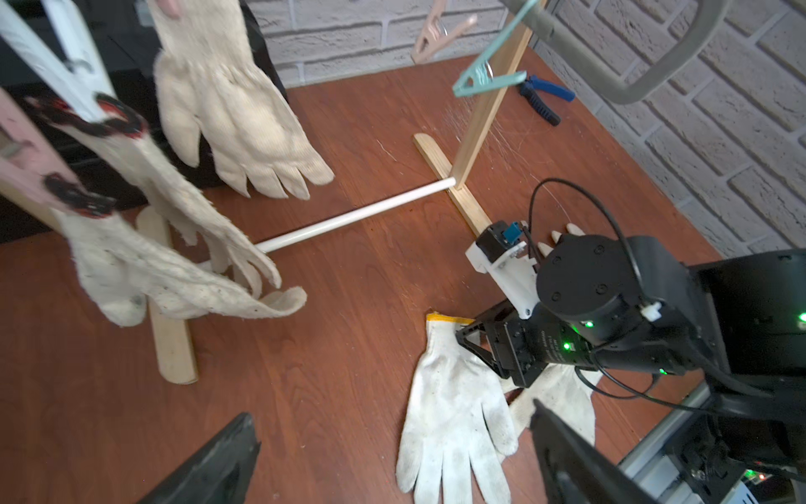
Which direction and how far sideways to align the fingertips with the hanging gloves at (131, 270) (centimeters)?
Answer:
18.1 to the left
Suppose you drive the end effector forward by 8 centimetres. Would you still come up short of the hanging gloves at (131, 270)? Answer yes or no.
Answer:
Yes.
